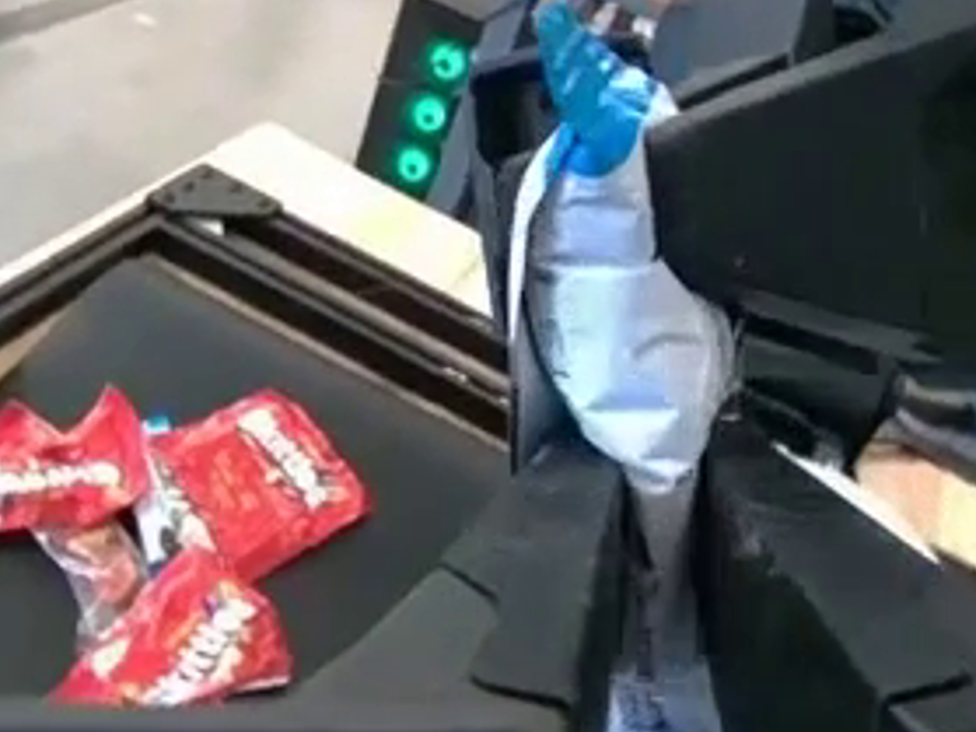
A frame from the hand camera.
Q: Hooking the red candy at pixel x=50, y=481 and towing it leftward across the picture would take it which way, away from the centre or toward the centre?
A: away from the centre
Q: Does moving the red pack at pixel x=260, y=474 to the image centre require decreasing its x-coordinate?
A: no
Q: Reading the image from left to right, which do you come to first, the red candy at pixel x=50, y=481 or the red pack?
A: the red candy
